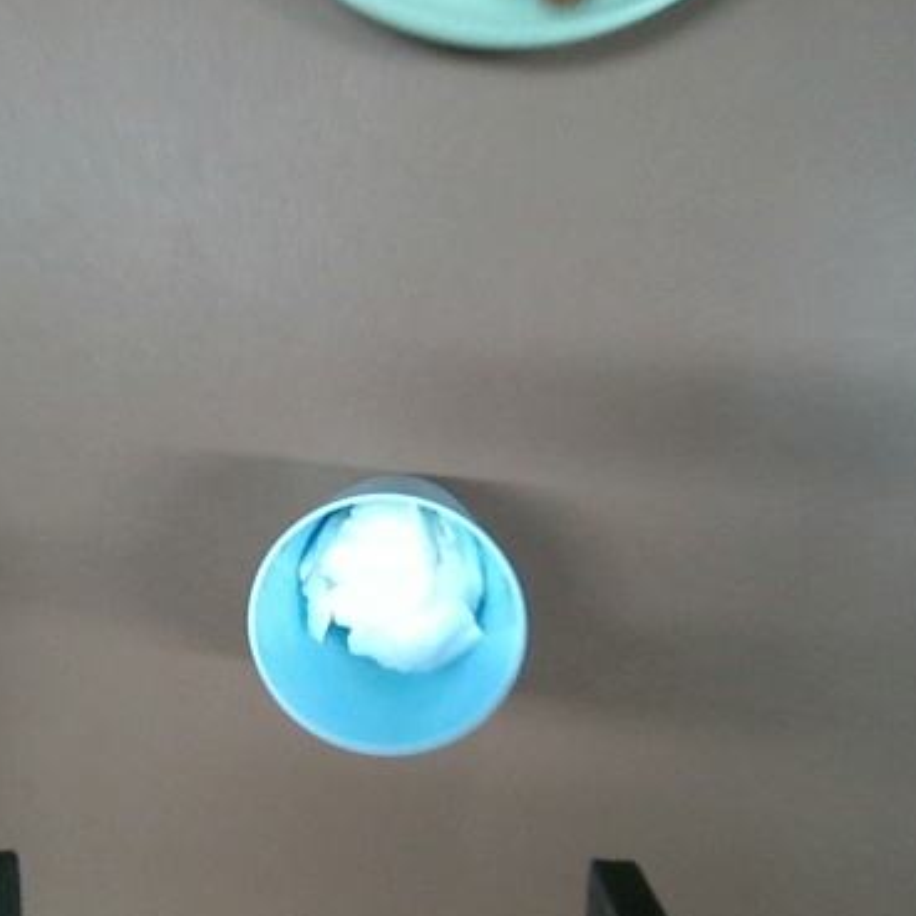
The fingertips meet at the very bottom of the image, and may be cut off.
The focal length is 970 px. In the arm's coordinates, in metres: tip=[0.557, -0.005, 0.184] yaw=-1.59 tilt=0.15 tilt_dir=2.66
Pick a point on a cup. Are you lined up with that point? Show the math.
Cup: at (366, 708)
Spot straight below the gripper: (364, 635)
Error right in the image ≈ 0.001 m
Error up in the image ≈ -0.017 m
Image right, in the arm's axes = (cos(yaw), sin(yaw)) = (cos(-1.59), sin(-1.59)) = (-0.019, -1.000)
Image up, in the arm's axes = (-sin(yaw), cos(yaw)) = (1.000, -0.019)
Move = error right × image right + error up × image up = 0.001 × (-0.019, -1.000) + (-0.017) × (1.000, -0.019) = (-0.017, -0.001) m
New position = tip + move = (0.557, -0.005) + (-0.017, -0.001) = (0.540, -0.006) m
Distance to move = √((-0.017)² + (-0.001)²) = 0.017 m
Lined up (within 0.02 m)? 0.017 < 0.02, so yes
